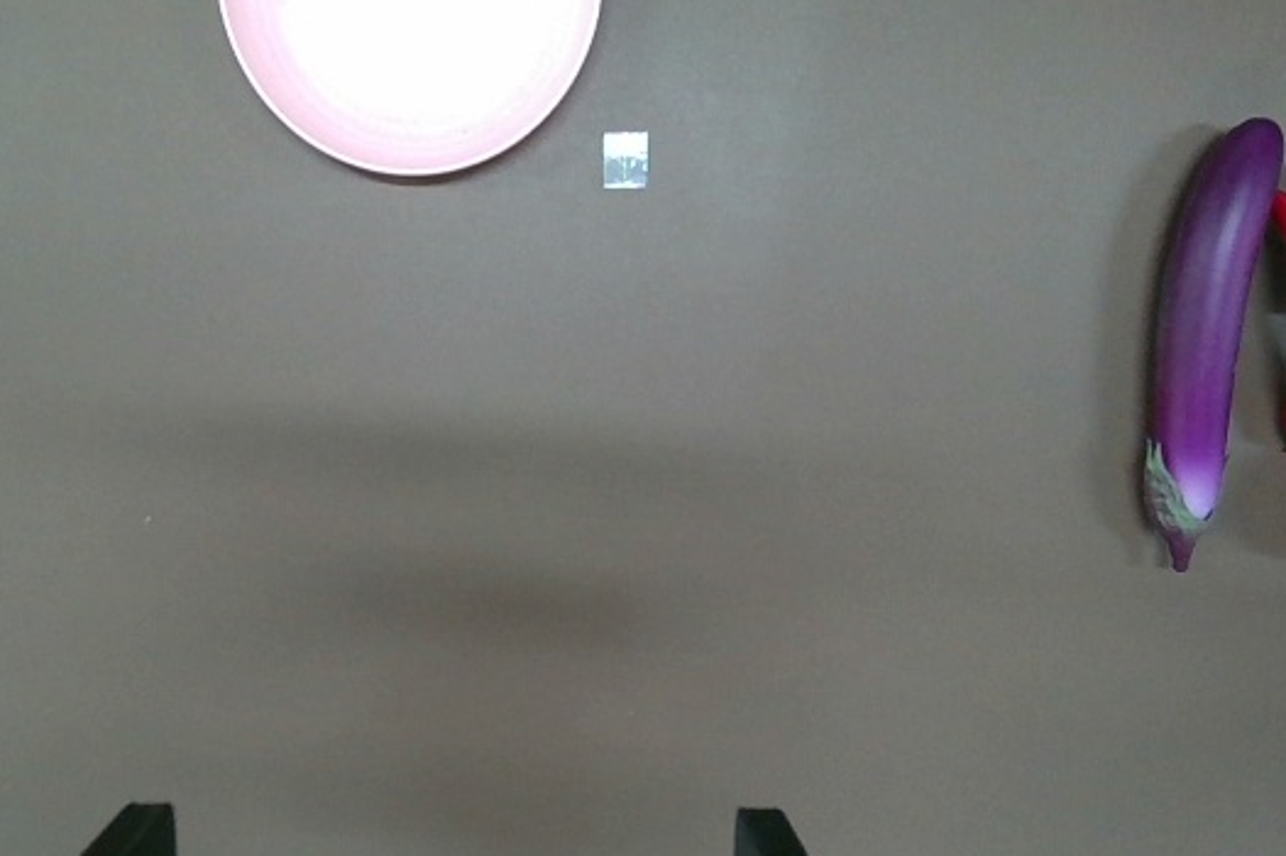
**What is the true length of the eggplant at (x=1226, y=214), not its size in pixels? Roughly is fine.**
9 inches

